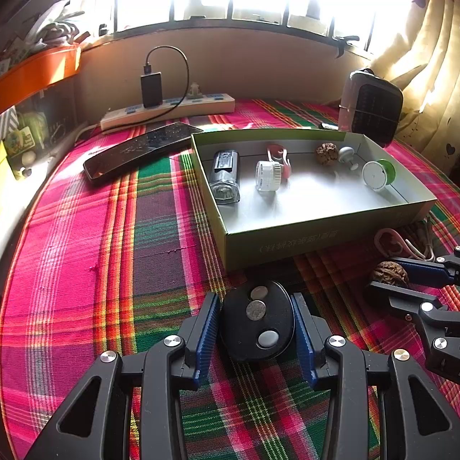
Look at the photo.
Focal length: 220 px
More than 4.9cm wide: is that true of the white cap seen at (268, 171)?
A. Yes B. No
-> B.
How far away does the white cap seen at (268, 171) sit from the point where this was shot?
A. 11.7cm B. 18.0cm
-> B.
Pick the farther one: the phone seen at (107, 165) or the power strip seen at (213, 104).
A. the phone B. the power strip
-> B.
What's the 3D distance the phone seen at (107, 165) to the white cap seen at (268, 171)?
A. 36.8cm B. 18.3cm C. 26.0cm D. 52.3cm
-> B.
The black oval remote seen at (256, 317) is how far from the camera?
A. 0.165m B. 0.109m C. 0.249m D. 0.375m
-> B.
